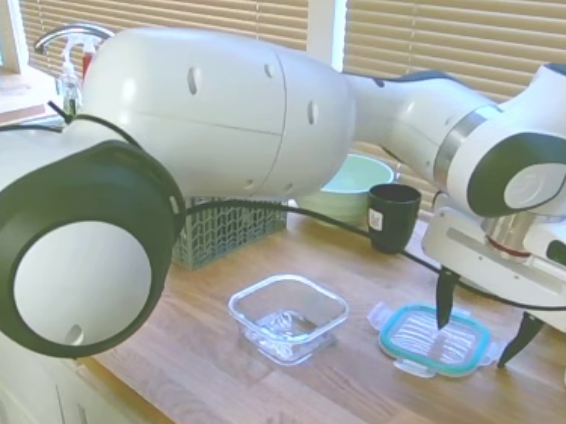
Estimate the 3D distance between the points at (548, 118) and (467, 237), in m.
0.193
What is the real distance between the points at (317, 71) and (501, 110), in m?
0.217
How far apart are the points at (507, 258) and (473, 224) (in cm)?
5.3
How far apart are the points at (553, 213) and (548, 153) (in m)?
0.100
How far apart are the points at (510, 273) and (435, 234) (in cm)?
9.8
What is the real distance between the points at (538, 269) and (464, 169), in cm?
18.5
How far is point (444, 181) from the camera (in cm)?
53.5
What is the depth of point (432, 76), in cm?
57.8
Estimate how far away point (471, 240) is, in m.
0.669
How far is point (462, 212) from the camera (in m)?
0.664
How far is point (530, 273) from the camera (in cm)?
62.9
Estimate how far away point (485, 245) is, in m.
0.658
